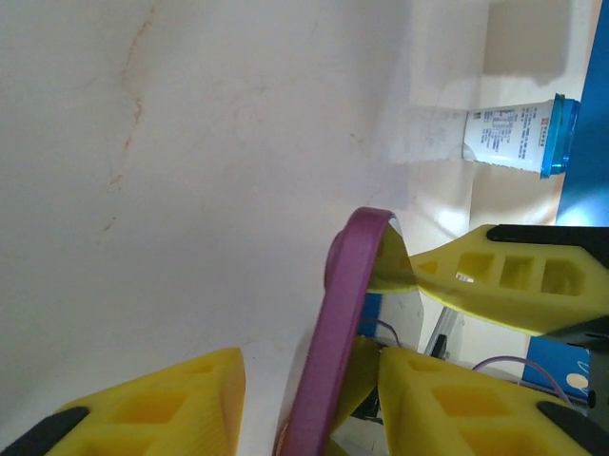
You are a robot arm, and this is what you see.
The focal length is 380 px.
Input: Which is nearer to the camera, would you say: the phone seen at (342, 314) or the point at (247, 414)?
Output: the phone seen at (342, 314)
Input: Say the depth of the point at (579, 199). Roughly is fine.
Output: 58 centimetres
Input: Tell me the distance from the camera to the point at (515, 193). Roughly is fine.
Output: 62 centimetres
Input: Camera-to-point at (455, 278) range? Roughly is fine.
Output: 12 centimetres
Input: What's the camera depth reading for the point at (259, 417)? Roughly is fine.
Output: 17 centimetres
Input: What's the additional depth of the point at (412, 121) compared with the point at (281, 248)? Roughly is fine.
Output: 13 centimetres
